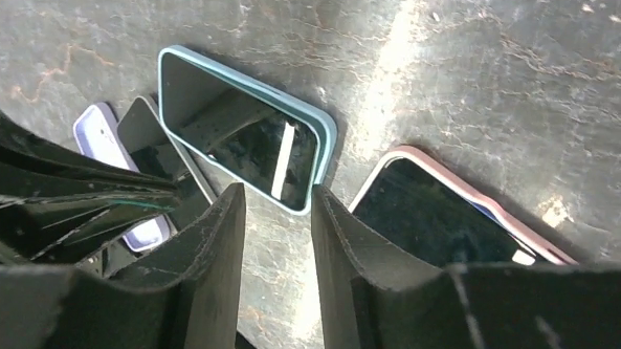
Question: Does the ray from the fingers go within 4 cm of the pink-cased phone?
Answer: no

